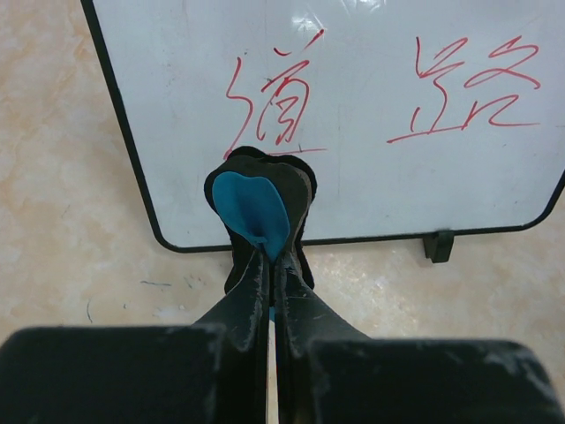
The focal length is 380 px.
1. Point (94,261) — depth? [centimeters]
30.6 cm
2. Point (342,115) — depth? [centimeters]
21.3 cm
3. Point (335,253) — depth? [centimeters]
32.0 cm
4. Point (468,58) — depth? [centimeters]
20.4 cm
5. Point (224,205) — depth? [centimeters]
12.3 cm
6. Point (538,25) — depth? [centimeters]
19.8 cm
